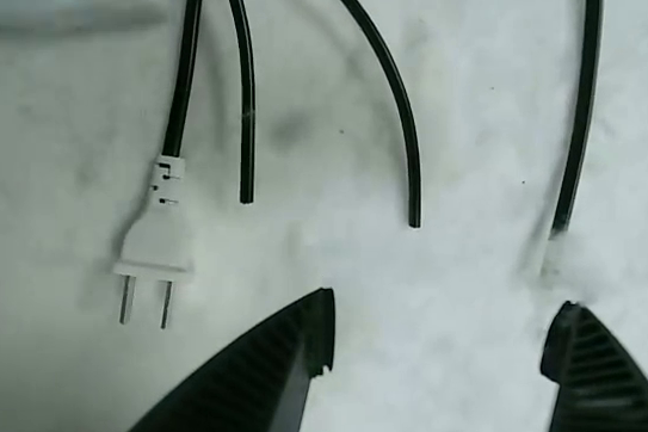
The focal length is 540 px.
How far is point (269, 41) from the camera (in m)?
0.17
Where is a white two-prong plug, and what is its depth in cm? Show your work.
Location: (158, 241)
Opposite edges: (128, 232), (190, 254)
Span in the image = sqrt((190 - 128)**2 + (254 - 232)**2) = 66 px
True span ~ 2.0 cm
Distance from the camera = focal length * true span / span in the image = 540 * 2.0 / 66 = 16.4 cm
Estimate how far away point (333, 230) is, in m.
0.18
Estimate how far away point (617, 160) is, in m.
0.18
